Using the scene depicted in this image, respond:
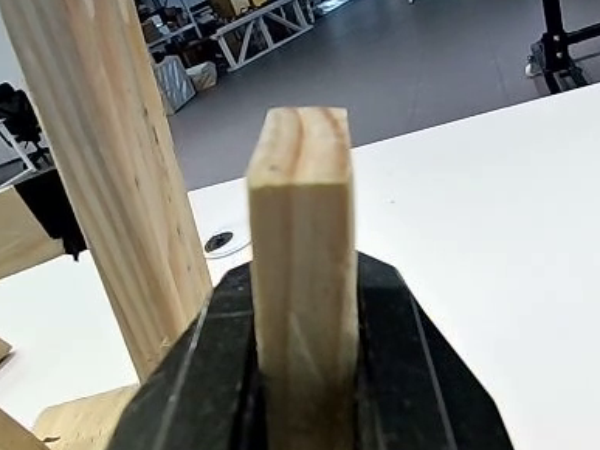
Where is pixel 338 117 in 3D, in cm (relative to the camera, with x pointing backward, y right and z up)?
(-7.2, 0.6, 1.6)

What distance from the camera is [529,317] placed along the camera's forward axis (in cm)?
20.7

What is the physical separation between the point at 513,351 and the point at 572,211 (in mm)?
103

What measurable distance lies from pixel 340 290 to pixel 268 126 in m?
0.027

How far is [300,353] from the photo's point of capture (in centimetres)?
6.1

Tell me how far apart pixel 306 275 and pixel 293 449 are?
0.027 metres

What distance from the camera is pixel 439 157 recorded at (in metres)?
0.368

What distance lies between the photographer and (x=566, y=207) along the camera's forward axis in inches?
10.26

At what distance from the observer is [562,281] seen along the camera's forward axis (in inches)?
8.54

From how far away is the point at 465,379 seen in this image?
0.060m

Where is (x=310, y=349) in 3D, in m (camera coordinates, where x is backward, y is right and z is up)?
(-0.061, 0.001, -0.016)

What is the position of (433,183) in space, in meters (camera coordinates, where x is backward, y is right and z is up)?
(-0.339, 0.096, 0.029)

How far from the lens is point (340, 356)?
6.2 cm

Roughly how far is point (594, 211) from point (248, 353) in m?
0.246

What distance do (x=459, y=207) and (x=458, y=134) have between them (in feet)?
0.370

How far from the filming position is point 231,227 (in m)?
0.414

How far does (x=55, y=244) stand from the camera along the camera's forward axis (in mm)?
141
